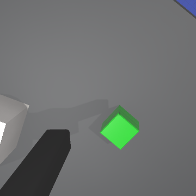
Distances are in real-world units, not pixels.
Checking: how far is pixel (x=32, y=80) from pixel (x=123, y=19)?

roughly 0.110 meters

What depth does the camera see the cube near (x=119, y=127) at?

roughly 0.242 meters

dist the cube near (x=119, y=127) to pixel (x=152, y=188)?

roughly 0.096 meters

